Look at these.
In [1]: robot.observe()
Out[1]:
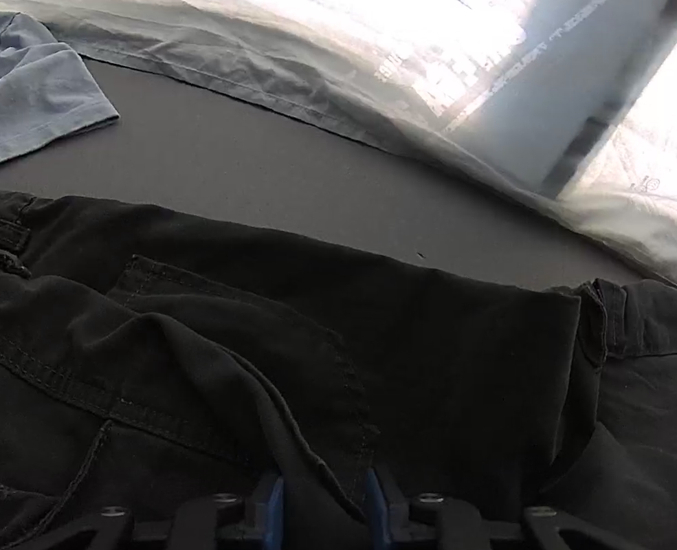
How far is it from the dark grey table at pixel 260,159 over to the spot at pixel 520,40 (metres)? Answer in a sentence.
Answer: The dark grey table at pixel 260,159 and the spot at pixel 520,40 are 0.184 metres apart.
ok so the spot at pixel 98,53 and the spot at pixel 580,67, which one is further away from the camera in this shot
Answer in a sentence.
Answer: In this photo, of the spot at pixel 98,53 and the spot at pixel 580,67, the more distant one is the spot at pixel 98,53.
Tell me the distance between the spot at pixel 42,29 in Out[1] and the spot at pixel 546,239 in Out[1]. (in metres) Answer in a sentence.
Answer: The distance from the spot at pixel 42,29 in Out[1] to the spot at pixel 546,239 in Out[1] is 0.436 metres.
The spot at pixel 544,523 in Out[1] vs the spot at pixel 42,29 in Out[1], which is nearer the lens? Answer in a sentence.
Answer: Comparing how far the spot at pixel 544,523 in Out[1] and the spot at pixel 42,29 in Out[1] are from the camera, the nearer is the spot at pixel 544,523 in Out[1].
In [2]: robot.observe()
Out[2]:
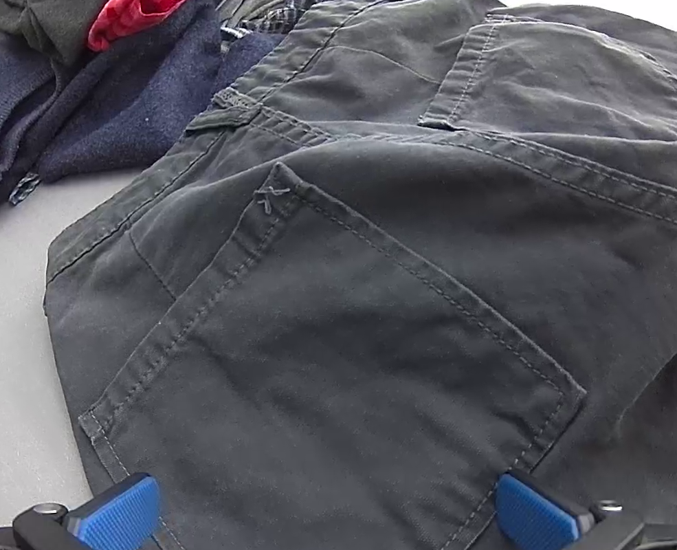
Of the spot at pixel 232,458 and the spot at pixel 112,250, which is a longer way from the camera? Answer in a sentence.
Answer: Between the spot at pixel 112,250 and the spot at pixel 232,458, the one that lies farther from the camera is the spot at pixel 112,250.
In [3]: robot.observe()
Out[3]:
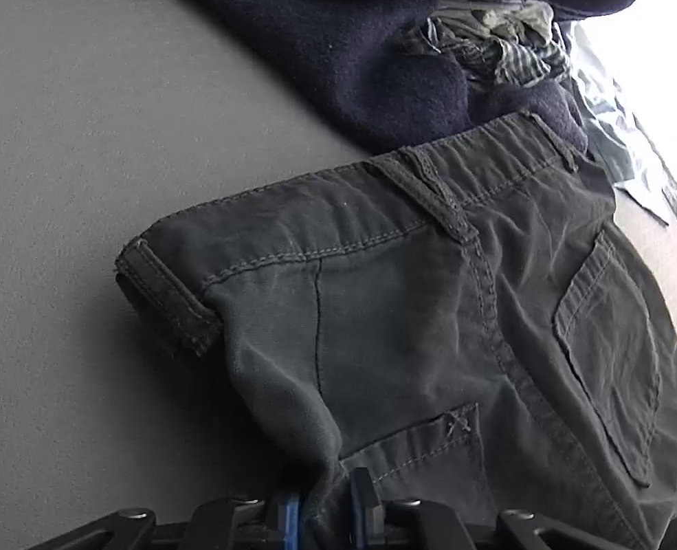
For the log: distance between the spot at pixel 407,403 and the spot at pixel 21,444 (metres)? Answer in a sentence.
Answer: A string stretched from the spot at pixel 407,403 to the spot at pixel 21,444 would measure 0.134 metres.
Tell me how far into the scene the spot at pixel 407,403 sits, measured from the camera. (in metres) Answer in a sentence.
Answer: The camera sees the spot at pixel 407,403 at a depth of 0.173 metres.
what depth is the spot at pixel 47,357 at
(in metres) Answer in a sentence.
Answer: The distance from the camera to the spot at pixel 47,357 is 0.159 metres.
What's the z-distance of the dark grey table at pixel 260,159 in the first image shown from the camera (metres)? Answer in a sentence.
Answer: The distance between the lens and the dark grey table at pixel 260,159 in the first image shown is 0.319 metres.
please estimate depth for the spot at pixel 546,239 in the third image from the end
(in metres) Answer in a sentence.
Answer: Measured from the camera, the spot at pixel 546,239 in the third image from the end is 0.342 metres away.
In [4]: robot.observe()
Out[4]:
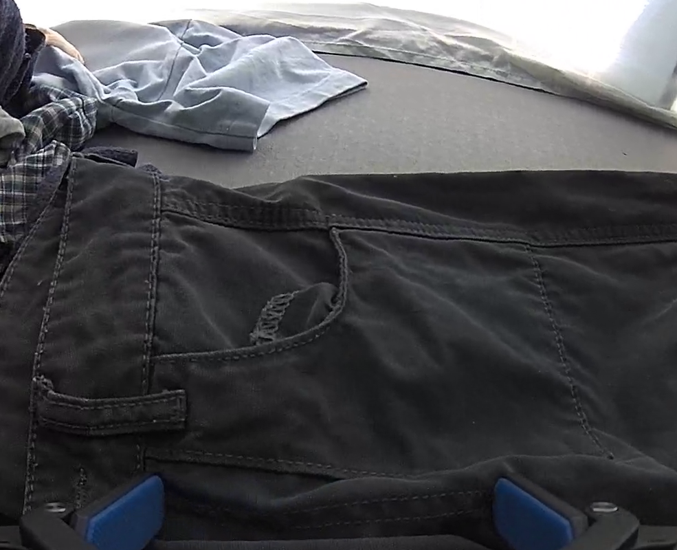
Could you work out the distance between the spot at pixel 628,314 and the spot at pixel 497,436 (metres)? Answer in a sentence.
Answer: A string stretched from the spot at pixel 628,314 to the spot at pixel 497,436 would measure 0.106 metres.
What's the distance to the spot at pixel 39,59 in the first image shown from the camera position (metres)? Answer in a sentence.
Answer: As far as I can tell, the spot at pixel 39,59 in the first image shown is 0.306 metres from the camera.
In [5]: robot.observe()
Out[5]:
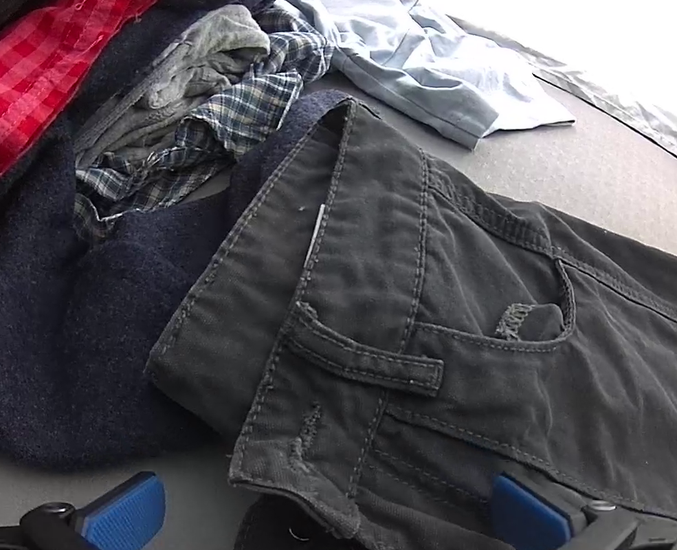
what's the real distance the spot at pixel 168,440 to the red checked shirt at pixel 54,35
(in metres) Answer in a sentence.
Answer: The distance of the spot at pixel 168,440 from the red checked shirt at pixel 54,35 is about 0.165 metres.
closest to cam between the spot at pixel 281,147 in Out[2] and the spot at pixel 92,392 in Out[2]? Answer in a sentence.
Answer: Comparing the spot at pixel 281,147 in Out[2] with the spot at pixel 92,392 in Out[2], the nearer to the camera is the spot at pixel 92,392 in Out[2].
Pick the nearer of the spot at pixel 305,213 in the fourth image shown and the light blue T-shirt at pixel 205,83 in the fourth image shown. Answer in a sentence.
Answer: Out of the spot at pixel 305,213 in the fourth image shown and the light blue T-shirt at pixel 205,83 in the fourth image shown, closest to the camera is the spot at pixel 305,213 in the fourth image shown.
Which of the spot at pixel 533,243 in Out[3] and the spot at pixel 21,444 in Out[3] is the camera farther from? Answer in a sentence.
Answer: Between the spot at pixel 533,243 in Out[3] and the spot at pixel 21,444 in Out[3], the more distant from the lens is the spot at pixel 533,243 in Out[3].
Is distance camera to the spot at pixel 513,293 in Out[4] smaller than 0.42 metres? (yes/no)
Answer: yes
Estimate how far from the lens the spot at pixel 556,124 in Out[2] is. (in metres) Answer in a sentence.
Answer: As far as I can tell, the spot at pixel 556,124 in Out[2] is 0.221 metres from the camera.
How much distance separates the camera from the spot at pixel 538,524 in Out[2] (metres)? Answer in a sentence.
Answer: The spot at pixel 538,524 in Out[2] lies at roughly 0.106 metres from the camera.
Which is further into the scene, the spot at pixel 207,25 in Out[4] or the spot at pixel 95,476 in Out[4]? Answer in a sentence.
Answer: Given the spot at pixel 207,25 in Out[4] and the spot at pixel 95,476 in Out[4], the farther one from the lens is the spot at pixel 207,25 in Out[4].
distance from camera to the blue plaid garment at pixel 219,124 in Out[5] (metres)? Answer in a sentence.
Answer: The z-distance from the camera to the blue plaid garment at pixel 219,124 in Out[5] is 0.249 metres.
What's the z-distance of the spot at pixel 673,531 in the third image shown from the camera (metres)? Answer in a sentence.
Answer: Relative to the camera, the spot at pixel 673,531 in the third image shown sits at a depth of 0.228 metres.
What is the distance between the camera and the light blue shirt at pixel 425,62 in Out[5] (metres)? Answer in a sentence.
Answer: The camera sees the light blue shirt at pixel 425,62 in Out[5] at a depth of 0.353 metres.
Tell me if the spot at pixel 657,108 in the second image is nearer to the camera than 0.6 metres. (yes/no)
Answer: yes
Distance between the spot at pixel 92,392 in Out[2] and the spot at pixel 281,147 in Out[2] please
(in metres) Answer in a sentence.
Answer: From the spot at pixel 92,392 in Out[2] to the spot at pixel 281,147 in Out[2] it is 0.134 metres.
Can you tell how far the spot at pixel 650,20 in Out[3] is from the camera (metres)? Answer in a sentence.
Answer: The photo places the spot at pixel 650,20 in Out[3] at a depth of 0.496 metres.
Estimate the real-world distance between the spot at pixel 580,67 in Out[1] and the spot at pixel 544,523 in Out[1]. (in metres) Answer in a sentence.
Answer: Taking depth into account, the spot at pixel 580,67 in Out[1] and the spot at pixel 544,523 in Out[1] are 0.297 metres apart.
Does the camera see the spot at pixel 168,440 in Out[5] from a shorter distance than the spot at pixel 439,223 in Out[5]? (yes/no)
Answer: yes
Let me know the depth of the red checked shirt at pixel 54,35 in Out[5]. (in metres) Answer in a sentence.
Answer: The red checked shirt at pixel 54,35 in Out[5] appears at a camera distance of 0.168 metres.
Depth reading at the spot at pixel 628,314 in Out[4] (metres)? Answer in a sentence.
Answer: The distance from the camera to the spot at pixel 628,314 in Out[4] is 0.221 metres.
